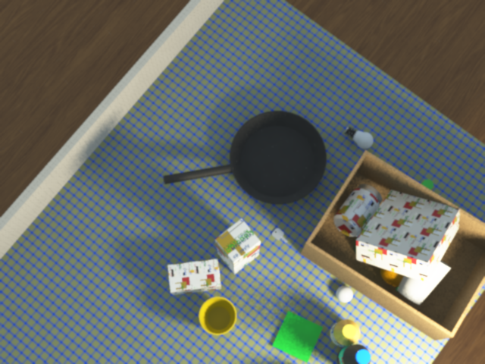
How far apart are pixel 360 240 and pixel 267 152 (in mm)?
376

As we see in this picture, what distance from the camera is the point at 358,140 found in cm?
201.4

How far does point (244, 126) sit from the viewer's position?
2012 millimetres

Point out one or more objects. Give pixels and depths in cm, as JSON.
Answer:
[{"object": "box", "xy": [194, 277], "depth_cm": 189.4}, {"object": "cup", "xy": [217, 315], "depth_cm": 194.2}]

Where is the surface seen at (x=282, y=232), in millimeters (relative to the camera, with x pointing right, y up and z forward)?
(98, -124, 1989)

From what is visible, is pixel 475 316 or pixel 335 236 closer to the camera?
pixel 335 236

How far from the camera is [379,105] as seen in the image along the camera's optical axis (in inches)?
81.50

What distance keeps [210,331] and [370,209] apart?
1.528ft

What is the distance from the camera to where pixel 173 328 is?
193.8 cm

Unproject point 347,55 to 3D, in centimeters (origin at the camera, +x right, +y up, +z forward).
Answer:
(27.3, 32.8, 210.1)

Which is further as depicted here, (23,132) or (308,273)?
(23,132)

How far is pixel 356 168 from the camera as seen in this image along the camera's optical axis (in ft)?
6.09

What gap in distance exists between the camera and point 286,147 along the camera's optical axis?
2039 mm

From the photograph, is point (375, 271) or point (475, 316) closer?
point (375, 271)

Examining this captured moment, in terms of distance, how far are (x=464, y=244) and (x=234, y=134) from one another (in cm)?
63.1

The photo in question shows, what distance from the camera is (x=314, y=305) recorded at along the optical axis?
1.95 m

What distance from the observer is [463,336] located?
268.5cm

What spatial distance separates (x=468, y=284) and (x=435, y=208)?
0.22 m
